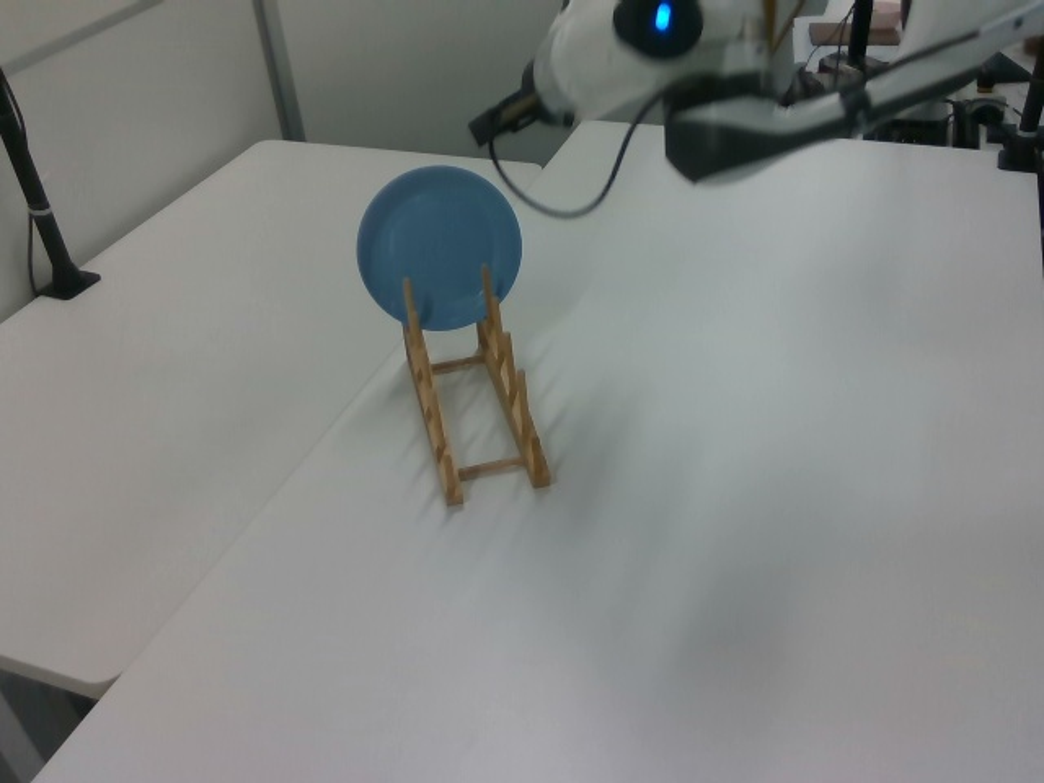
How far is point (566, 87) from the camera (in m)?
0.881
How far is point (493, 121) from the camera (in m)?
0.994
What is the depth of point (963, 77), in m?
0.809
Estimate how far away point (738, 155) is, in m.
0.845
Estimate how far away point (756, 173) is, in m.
0.873
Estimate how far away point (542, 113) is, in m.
0.969
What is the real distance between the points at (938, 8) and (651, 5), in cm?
22.9
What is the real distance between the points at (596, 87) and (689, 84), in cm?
8.0
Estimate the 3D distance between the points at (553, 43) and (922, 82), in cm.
31.3
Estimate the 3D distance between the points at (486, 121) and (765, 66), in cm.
28.7
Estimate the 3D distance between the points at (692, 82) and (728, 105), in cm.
3.7
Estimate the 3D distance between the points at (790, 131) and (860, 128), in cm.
6.0
